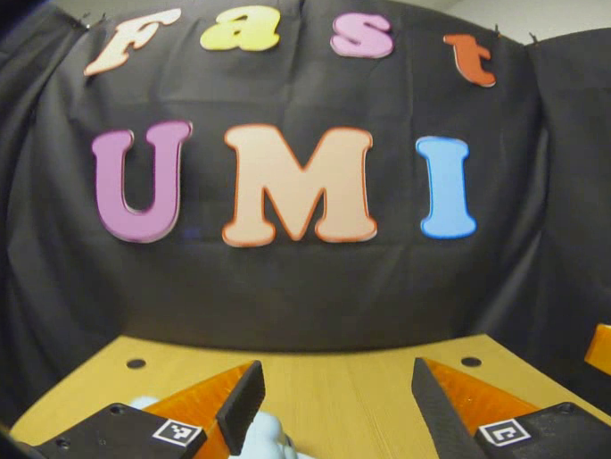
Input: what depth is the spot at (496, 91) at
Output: ~67.0 cm
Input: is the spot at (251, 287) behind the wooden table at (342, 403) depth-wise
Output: yes
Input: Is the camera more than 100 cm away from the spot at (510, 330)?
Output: no
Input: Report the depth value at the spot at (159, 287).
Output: ~65.7 cm
